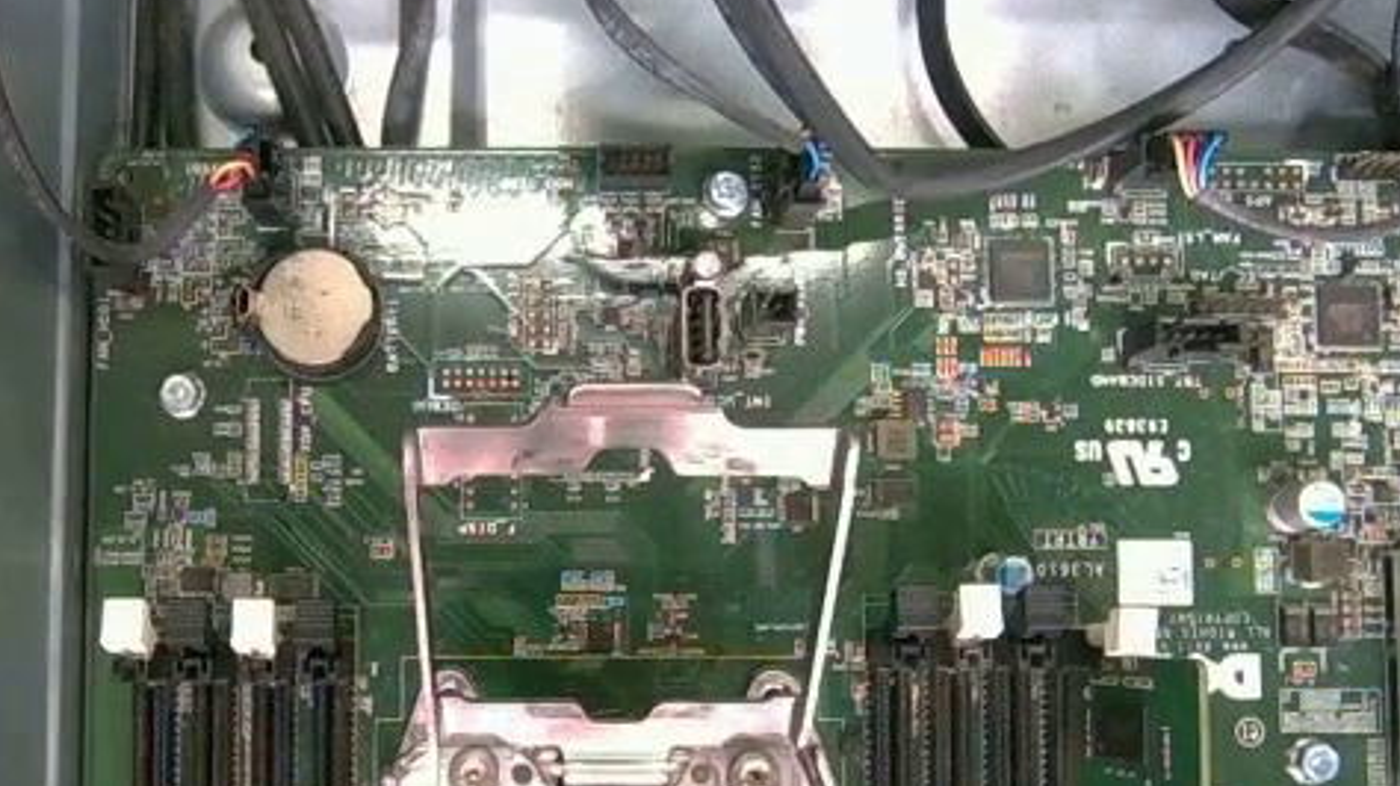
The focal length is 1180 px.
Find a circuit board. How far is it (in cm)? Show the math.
Position in the image: (1138, 432)
Edges: (87, 668), (1392, 687)
Size in pixels = √((1392 - 87)² + (687 - 668)²) = 1305 px
True size ≈ 22.4 cm
Depth = focal length × true size / size in pixels = 1180 × 22.4 / 1305 = 20.3 cm
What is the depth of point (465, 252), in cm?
20.5
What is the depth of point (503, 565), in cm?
20.1
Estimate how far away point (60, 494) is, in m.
0.196
